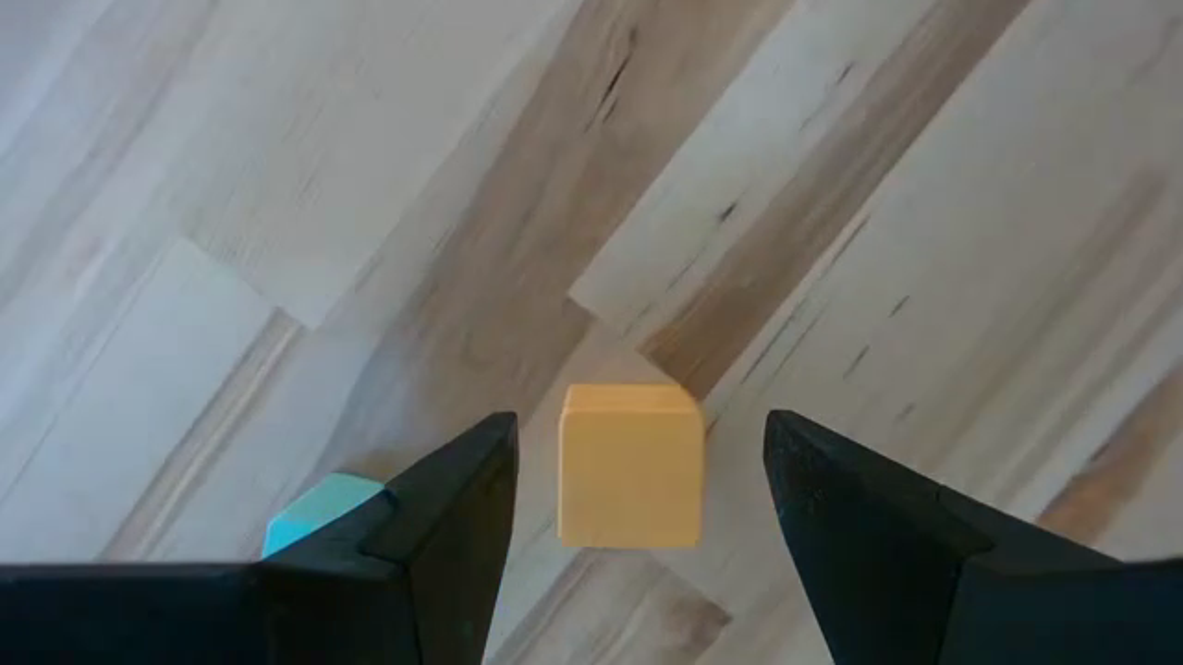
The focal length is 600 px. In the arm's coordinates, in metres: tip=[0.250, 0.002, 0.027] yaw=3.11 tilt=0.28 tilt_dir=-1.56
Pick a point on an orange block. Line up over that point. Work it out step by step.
Orange block: at (631, 427)
Where the gripper would land: (646, 427)
Offset right in the picture ≈ -0.003 m
Offset up in the picture ≈ 0.000 m
Picture right, in the arm's axes = (cos(yaw), sin(yaw)) = (cos(3.11), sin(3.11)) = (-1.000, 0.032)
Picture up, in the arm's axes = (-sin(yaw), cos(yaw)) = (-0.032, -1.000)
Move = offset right × picture right + offset up × picture up = -0.003 × (-1.000, 0.032) + 0.000 × (-0.032, -1.000) = (0.003, 0.000) m
New position = tip + move = (0.250, 0.002) + (0.003, 0.000) = (0.253, 0.002) m
Distance to move = √(0.003² + 0.000²) = 0.003 m
Lined up already (within 0.02 m)? 0.003 < 0.02, so yes
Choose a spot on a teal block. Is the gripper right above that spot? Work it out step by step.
Teal block: at (342, 490)
Where the gripper would land: (646, 427)
Offset right in the picture ≈ -0.072 m
Offset up in the picture ≈ -0.020 m
Picture right, in the arm's axes = (cos(yaw), sin(yaw)) = (cos(3.11), sin(3.11)) = (-1.000, 0.032)
Picture up, in the arm's axes = (-sin(yaw), cos(yaw)) = (-0.032, -1.000)
Move = offset right × picture right + offset up × picture up = -0.072 × (-1.000, 0.032) + (-0.020) × (-0.032, -1.000) = (0.073, 0.018) m
New position = tip + move = (0.250, 0.002) + (0.073, 0.018) = (0.323, 0.020) m
Distance to move = √(0.073² + 0.018²) = 0.075 m
Lined up (within 0.02 m)? 0.075 ≥ 0.02, so no
